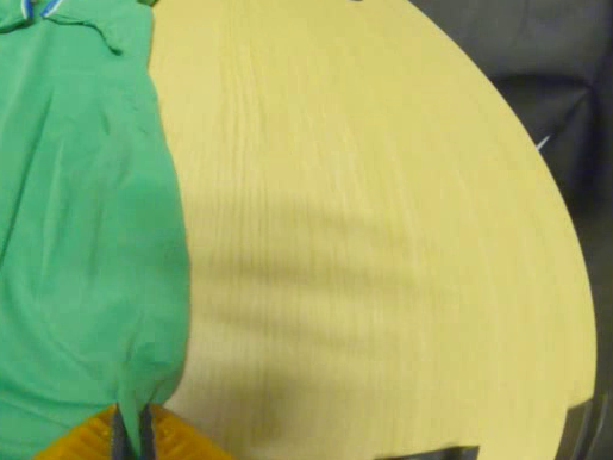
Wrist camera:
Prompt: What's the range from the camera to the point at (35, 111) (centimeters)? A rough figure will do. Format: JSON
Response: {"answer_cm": 18}

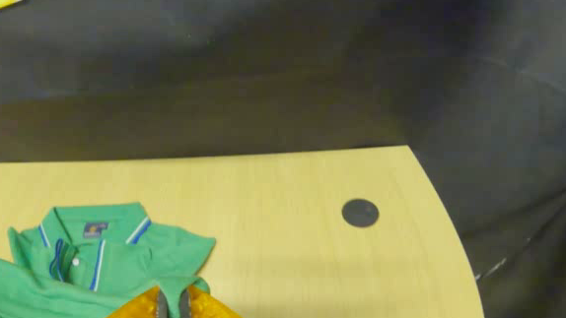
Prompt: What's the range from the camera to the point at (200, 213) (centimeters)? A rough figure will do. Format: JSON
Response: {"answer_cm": 42}

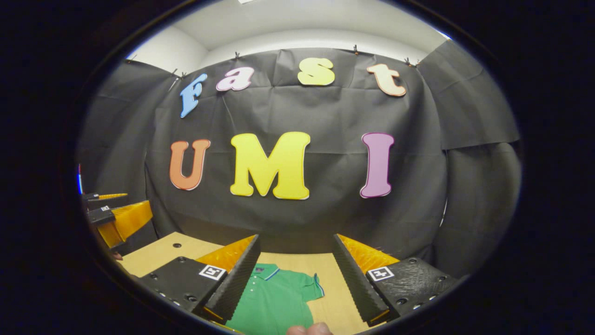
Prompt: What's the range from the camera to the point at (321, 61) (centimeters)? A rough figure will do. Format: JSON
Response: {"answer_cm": 69}

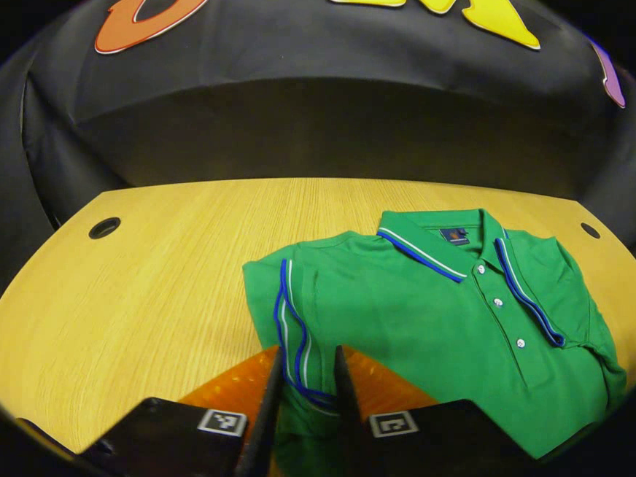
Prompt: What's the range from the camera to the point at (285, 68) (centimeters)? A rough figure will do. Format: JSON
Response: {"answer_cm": 21}

